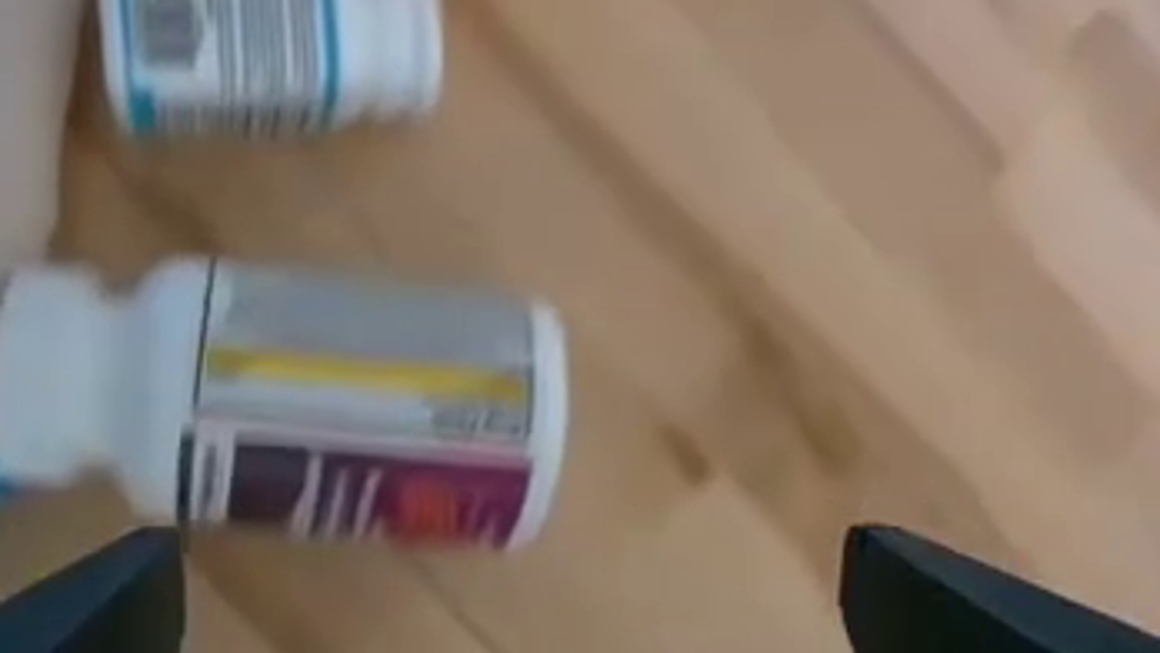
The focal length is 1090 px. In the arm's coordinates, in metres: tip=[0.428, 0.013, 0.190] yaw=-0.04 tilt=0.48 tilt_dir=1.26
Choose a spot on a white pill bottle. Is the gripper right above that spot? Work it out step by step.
White pill bottle: pixel (281, 408)
Spot straight below the gripper: (382, 544)
Gap right in the picture ≈ -0.027 m
Gap up in the picture ≈ 0.032 m
Picture right, in the arm's axes = (cos(yaw), sin(yaw)) = (cos(-0.04), sin(-0.04)) = (0.999, -0.040)
Picture up, in the arm's axes = (-sin(yaw), cos(yaw)) = (0.040, 0.999)
Move = gap right * picture right + gap up * picture up = -0.027 * (0.999, -0.040) + 0.032 * (0.040, 0.999) = (-0.026, 0.033) m
Target = tip + move = (0.428, 0.013) + (-0.026, 0.033) = (0.402, 0.046) m
Length of the move = sqrt((-0.026)^2 + 0.033^2) = 0.042 m
Lined up (within 0.02 m)? 0.042 >= 0.02, so no
